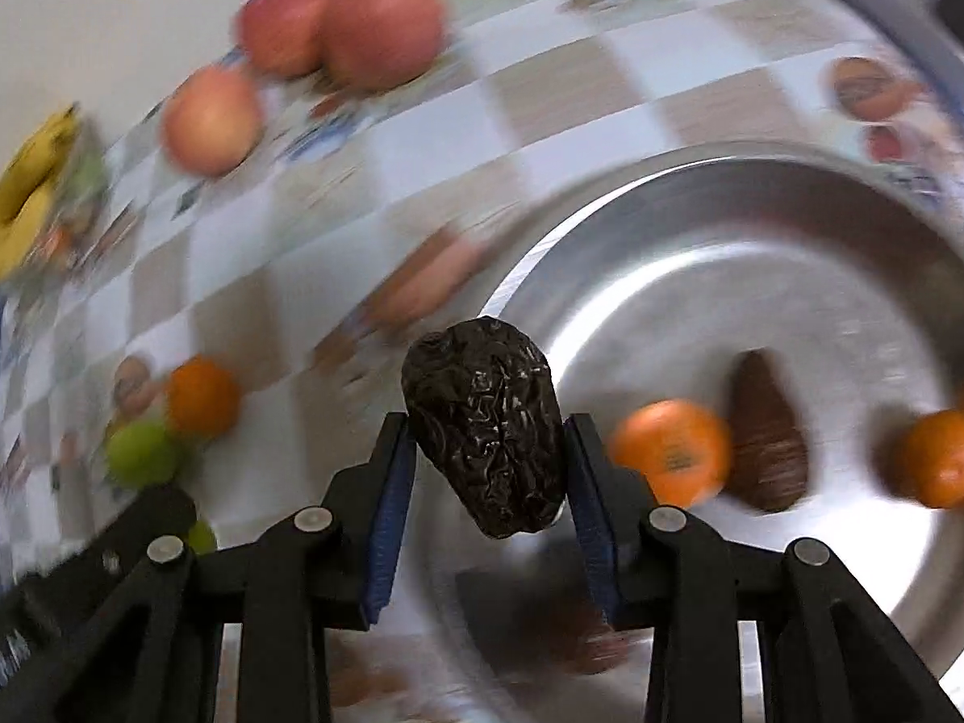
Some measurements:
### What width must the gripper clear to close on the wrinkled dark fruit at (474, 381)?
About 33 millimeters

### Let me know the depth of the wrinkled dark fruit at (474, 381).
About 106 millimeters

### I want to know how far the green fruit at (143, 453) is from the orange at (676, 439).
About 239 millimeters

### Which is the more distant of the orange at (676, 439) and the green fruit at (143, 453)?
The green fruit

